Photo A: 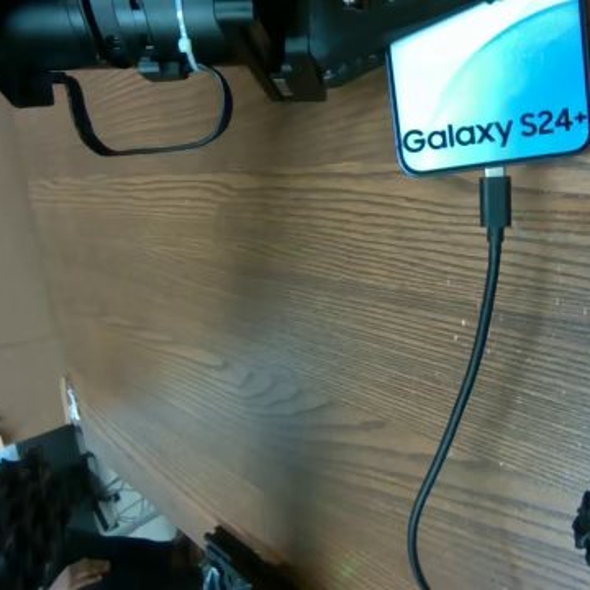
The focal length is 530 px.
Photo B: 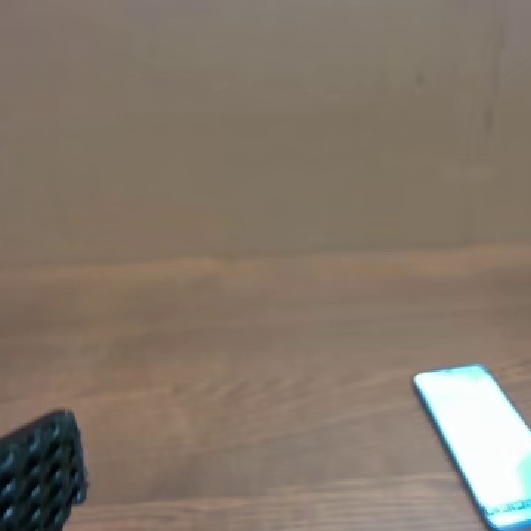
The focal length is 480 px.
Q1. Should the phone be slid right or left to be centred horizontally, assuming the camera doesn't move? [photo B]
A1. Left

